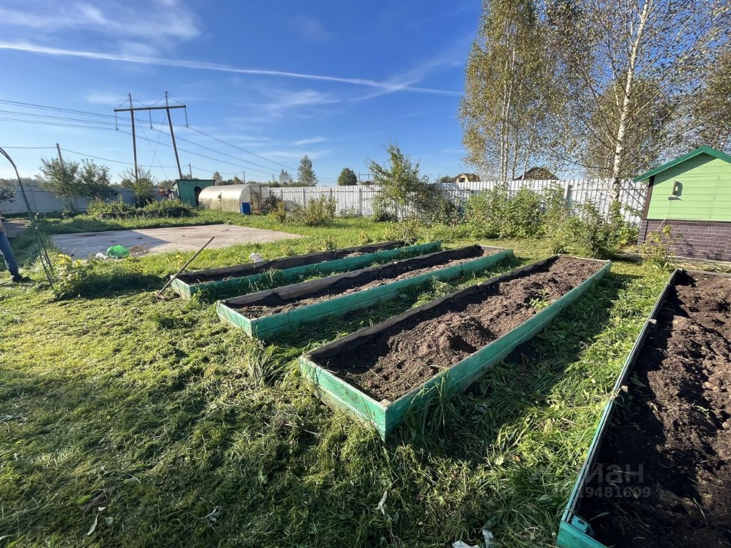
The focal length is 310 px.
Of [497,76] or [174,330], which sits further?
[497,76]

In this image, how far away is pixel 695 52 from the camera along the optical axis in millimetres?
7992

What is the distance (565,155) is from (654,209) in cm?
514

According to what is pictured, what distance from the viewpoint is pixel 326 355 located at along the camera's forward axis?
268 centimetres

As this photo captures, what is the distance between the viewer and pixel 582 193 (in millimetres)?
10141

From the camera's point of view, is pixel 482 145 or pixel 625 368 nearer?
pixel 625 368

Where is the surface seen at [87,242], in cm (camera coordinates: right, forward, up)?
(-932, 1034, 104)

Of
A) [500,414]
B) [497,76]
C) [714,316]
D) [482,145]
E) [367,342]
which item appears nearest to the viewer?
[500,414]

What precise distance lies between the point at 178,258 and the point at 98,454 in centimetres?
512

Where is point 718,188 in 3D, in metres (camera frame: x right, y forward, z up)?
(6.89, 6.02, 1.68)

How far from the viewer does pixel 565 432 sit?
1.99 metres

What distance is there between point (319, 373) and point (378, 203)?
13.0 m

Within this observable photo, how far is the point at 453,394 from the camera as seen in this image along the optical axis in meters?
2.30

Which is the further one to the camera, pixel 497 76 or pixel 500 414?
pixel 497 76

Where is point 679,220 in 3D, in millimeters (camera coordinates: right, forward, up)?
(6679, 6555, 1145)

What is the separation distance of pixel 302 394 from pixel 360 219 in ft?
46.9

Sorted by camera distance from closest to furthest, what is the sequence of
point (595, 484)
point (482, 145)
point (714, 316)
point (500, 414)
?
point (595, 484) → point (500, 414) → point (714, 316) → point (482, 145)

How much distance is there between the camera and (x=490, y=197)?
1086 centimetres

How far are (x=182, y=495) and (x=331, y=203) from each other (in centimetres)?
1403

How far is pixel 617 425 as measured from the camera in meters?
1.94

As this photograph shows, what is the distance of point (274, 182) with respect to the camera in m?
45.9

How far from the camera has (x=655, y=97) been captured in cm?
870

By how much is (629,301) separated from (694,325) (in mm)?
979
